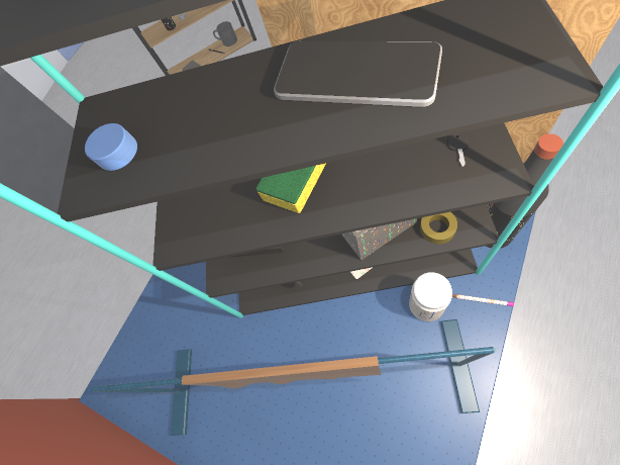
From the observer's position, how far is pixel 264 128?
0.349m

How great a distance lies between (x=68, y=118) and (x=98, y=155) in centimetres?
227.6

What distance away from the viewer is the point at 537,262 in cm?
130.2

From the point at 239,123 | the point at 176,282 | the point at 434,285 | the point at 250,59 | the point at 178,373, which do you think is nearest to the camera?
the point at 239,123

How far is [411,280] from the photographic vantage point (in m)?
0.739

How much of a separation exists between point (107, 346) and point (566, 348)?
5.655ft

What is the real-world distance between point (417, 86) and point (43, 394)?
1836 millimetres

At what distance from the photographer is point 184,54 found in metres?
2.191

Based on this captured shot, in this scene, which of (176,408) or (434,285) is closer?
(434,285)

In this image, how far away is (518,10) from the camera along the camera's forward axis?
34.4 centimetres

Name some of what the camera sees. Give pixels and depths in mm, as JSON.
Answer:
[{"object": "cylinder", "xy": [111, 147], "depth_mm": 350}, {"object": "jar", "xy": [430, 296], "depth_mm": 612}, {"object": "phone", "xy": [360, 73], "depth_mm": 342}]

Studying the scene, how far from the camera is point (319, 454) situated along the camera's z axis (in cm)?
65.6

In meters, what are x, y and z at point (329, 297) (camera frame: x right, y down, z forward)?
(0.042, 0.137, 0.760)

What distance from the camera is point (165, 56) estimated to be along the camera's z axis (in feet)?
7.284

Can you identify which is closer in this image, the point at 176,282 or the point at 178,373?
the point at 176,282

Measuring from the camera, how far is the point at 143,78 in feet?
7.133

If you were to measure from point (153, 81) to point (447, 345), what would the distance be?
0.637 metres

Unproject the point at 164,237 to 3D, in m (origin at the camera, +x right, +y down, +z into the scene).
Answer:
(-0.208, 0.006, 0.516)
